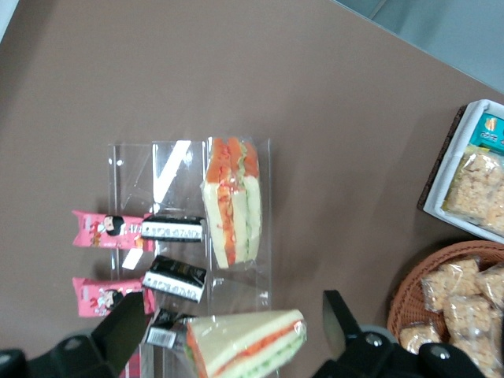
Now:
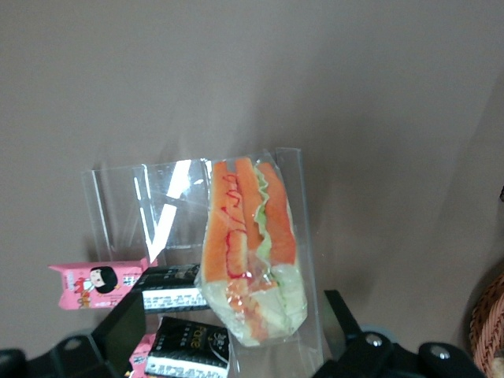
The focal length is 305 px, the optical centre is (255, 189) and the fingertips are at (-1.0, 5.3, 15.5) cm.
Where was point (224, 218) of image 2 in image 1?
[219, 161]
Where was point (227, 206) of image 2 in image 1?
[221, 157]
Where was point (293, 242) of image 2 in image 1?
[257, 174]
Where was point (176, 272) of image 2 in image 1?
[174, 218]
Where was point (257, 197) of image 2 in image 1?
[239, 155]
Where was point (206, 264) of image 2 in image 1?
[208, 177]
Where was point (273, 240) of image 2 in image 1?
[246, 169]
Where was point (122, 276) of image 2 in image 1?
[129, 224]
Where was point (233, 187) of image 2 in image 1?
[225, 150]
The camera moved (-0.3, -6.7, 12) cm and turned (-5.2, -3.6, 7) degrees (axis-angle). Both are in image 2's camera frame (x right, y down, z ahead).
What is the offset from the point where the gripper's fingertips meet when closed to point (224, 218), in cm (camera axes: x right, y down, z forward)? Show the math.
Match in image 1: (219, 161)
Lens distortion: small
Corrected for the turn = (219, 161) rotated by (5.2, 3.6, -7) degrees = (233, 137)
Parallax in y = 137 − 218 = -81 px
Pixels from centre = 137 − 189 = -52 px
Depth = (focal length × move down − pixels from centre × move ahead) ÷ parallax = (305 × (-6.7) − (-52) × 12) ÷ (-81) = (-2043.5 − (-624)) ÷ (-81) = -1419.5 ÷ (-81) = 17.5 cm
Right of the camera = (x − centre x) × depth ÷ focal length = (224 − 255) × 17.5 ÷ 305 = -1.8 cm
Down from the camera = (y − centre y) × depth ÷ focal length = (218 − 189) × 17.5 ÷ 305 = 1.7 cm
Offset = (right, down, depth) − fingertips = (-1.8, 1.7, 17.5) − (-1.0, 5.3, 15.5) = (-0.8, -3.6, 2.0) cm
Between the fingers? no
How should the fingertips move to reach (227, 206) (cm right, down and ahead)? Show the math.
Match in image 1: (221, 157)
Lens distortion: small
Corrected for the turn = (221, 157) rotated by (5.2, 3.6, -7) degrees = (235, 132)
Parallax in y = 132 − 206 = -74 px
Pixels from centre = 132 − 189 = -57 px
Depth = (focal length × move down − pixels from centre × move ahead) ÷ parallax = (305 × (-6.7) − (-57) × 12) ÷ (-74) = (-2043.5 − (-684)) ÷ (-74) = -1359.5 ÷ (-74) = 18.4 cm
Right of the camera = (x − centre x) × depth ÷ focal length = (227 − 255) × 18.4 ÷ 305 = -1.7 cm
Down from the camera = (y − centre y) × depth ÷ focal length = (206 − 189) × 18.4 ÷ 305 = 1.0 cm
Offset = (right, down, depth) − fingertips = (-1.7, 1.0, 18.4) − (-1.0, 5.3, 15.5) = (-0.7, -4.3, 2.9) cm
Between the fingers? no
